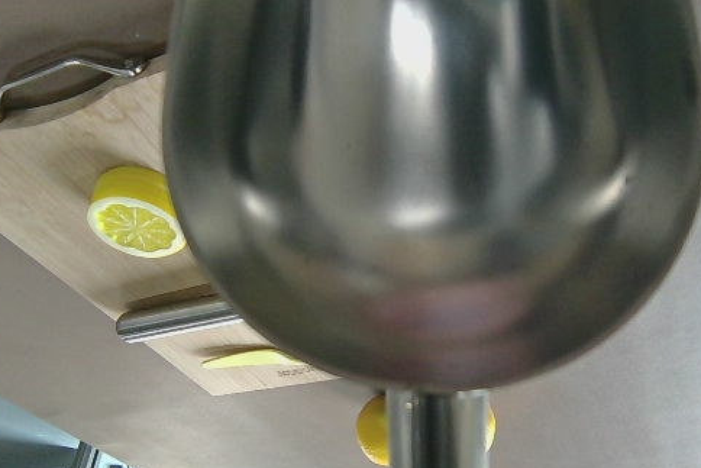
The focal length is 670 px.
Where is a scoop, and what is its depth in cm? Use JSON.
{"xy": [435, 139], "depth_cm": 9.9}
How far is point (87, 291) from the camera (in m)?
0.505
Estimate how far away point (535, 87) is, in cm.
10.0
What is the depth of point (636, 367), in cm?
57.9
